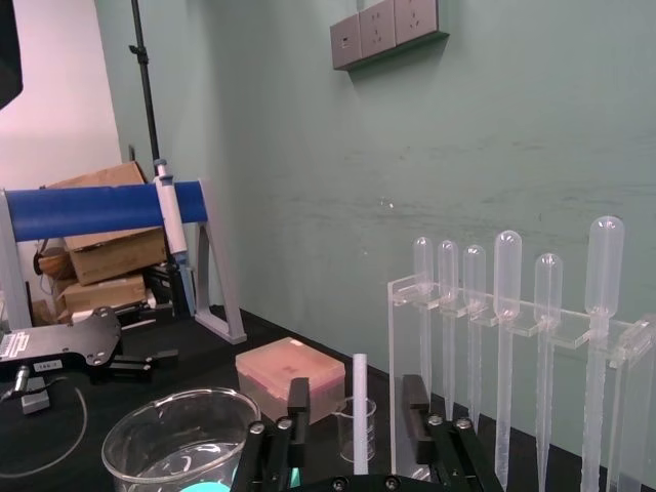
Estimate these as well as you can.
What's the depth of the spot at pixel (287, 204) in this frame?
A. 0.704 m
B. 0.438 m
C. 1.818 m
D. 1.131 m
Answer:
D. 1.131 m
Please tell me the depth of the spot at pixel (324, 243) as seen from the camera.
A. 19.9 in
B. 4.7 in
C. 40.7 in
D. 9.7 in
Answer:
C. 40.7 in
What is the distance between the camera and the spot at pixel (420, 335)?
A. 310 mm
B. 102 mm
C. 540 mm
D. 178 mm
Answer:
A. 310 mm
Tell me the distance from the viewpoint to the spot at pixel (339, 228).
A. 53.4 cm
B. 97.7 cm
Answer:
B. 97.7 cm
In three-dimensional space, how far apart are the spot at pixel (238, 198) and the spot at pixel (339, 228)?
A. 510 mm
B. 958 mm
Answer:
A. 510 mm
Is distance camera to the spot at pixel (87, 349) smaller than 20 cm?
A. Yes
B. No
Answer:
B. No
